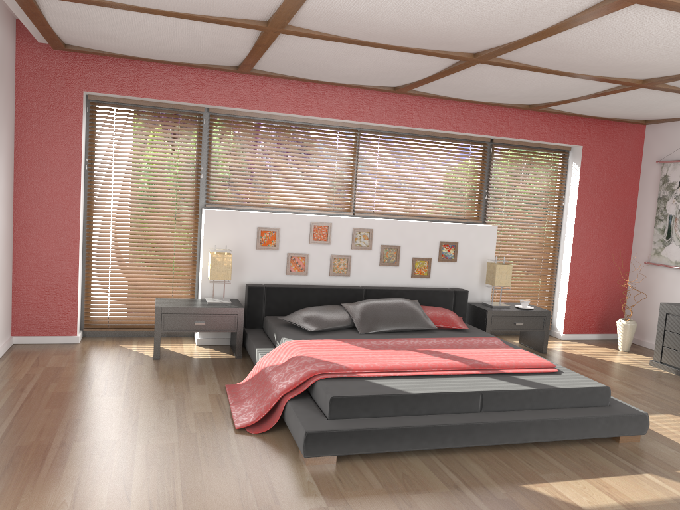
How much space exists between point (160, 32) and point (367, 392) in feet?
8.41

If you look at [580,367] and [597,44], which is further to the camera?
[580,367]

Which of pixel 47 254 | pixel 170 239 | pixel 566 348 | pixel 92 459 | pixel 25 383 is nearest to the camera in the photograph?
pixel 92 459

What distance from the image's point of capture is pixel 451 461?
3.18m

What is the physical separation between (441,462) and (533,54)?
2.55 m

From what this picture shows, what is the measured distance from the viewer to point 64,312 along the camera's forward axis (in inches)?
195

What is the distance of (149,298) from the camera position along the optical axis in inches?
209

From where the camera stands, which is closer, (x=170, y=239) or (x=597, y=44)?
(x=597, y=44)

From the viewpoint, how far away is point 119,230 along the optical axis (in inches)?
204

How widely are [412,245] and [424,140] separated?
44.0 inches

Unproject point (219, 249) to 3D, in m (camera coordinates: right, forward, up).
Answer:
(-1.03, 5.04, 0.05)

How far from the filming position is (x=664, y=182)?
619 centimetres

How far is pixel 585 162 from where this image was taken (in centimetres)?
629

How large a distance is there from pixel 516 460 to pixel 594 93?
3126mm

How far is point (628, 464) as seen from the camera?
330 centimetres

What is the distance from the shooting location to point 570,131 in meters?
6.20

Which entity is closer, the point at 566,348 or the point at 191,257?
the point at 191,257

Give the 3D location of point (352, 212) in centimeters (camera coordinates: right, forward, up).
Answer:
(12, 581, 42)

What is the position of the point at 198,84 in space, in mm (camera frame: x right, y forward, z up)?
(-1219, 5062, 1470)

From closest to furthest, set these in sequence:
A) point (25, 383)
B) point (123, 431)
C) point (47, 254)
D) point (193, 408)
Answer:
point (123, 431)
point (193, 408)
point (25, 383)
point (47, 254)

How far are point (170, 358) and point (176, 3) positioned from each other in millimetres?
2742

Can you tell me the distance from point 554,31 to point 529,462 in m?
2.37

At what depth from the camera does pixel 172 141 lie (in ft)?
17.3
